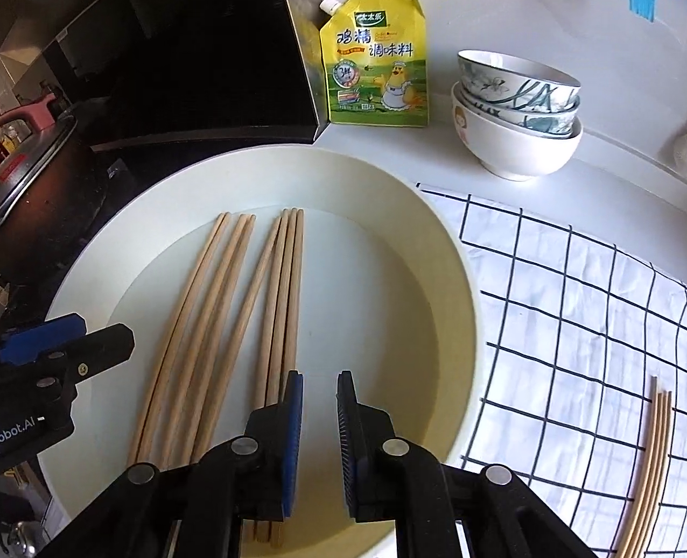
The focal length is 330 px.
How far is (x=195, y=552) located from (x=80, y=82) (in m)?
0.735

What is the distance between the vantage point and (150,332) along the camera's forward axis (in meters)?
0.222

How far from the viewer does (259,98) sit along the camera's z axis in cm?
36.7

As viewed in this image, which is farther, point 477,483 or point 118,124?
point 118,124

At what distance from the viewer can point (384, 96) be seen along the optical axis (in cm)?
35.3

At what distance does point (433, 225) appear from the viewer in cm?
17.9

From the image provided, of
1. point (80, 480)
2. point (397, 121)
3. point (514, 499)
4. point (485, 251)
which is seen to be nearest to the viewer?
point (514, 499)

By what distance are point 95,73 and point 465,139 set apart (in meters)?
0.603

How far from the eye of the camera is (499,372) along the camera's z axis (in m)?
0.200

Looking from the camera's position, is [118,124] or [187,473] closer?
[187,473]

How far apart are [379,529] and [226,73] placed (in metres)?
0.461

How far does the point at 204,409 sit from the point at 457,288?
166 mm

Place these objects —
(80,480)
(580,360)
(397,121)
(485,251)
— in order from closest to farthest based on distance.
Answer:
(80,480)
(580,360)
(485,251)
(397,121)

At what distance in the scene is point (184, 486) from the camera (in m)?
0.061

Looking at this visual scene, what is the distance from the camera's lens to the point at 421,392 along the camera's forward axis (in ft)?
0.584

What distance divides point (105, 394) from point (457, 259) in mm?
261

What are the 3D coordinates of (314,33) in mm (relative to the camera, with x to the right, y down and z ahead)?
(-27, -291, 310)

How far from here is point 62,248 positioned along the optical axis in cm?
24.1

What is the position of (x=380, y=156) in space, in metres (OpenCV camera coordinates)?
(0.042, -0.135, 0.349)

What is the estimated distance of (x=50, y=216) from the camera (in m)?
0.217

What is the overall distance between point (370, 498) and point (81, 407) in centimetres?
24.2

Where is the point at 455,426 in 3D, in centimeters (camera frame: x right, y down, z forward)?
(4.7, 5.9, 12.1)

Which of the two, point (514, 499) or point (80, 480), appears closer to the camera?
point (514, 499)
